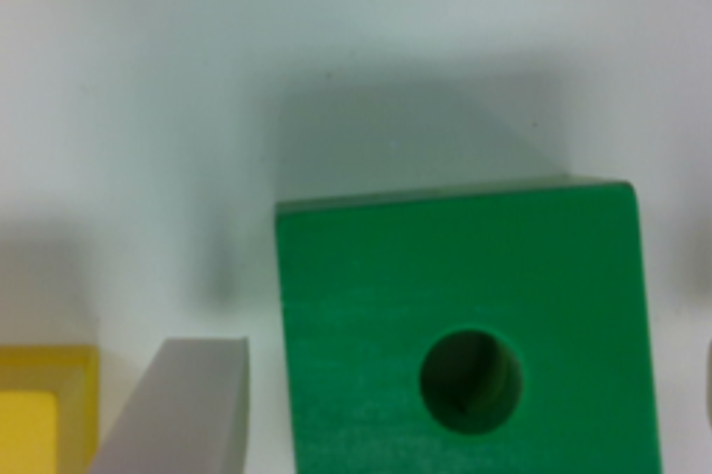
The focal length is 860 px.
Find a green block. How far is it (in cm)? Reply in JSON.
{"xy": [514, 357], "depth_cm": 13.4}
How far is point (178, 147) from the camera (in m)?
0.161
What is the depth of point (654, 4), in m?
0.162
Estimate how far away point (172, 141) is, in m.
0.161
